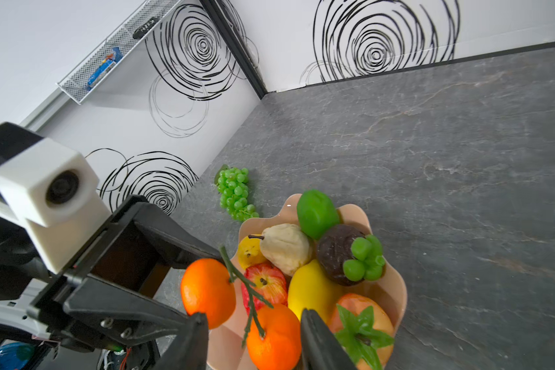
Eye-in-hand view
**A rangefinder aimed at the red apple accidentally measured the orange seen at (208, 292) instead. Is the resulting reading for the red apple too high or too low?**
Too low.

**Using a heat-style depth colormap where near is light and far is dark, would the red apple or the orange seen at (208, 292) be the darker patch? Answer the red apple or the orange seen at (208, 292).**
The red apple.

